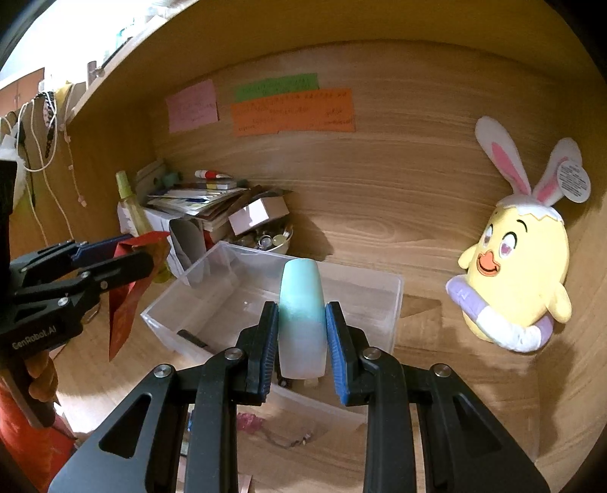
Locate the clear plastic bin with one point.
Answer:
(395, 303)

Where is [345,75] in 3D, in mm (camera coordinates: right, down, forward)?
(61, -234, 242)

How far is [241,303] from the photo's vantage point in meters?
0.33

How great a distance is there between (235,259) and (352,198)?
0.652 feet

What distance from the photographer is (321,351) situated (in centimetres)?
10.5

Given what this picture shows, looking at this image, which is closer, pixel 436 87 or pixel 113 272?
pixel 113 272

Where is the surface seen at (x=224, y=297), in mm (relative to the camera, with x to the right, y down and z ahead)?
(-114, 69, 338)

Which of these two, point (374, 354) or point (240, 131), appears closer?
point (374, 354)

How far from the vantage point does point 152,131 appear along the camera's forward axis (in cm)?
42.1

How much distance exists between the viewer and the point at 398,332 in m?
0.26

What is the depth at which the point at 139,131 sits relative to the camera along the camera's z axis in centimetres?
39.6

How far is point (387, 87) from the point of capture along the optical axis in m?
0.23

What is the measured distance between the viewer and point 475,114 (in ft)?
0.64

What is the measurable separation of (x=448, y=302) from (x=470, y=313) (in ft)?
0.35

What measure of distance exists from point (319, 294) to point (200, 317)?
237 mm

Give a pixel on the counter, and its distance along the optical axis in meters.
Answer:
[383,212], 0.334 meters

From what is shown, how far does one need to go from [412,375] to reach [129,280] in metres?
0.16

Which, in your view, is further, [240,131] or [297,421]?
[240,131]

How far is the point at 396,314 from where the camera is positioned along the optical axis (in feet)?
0.66
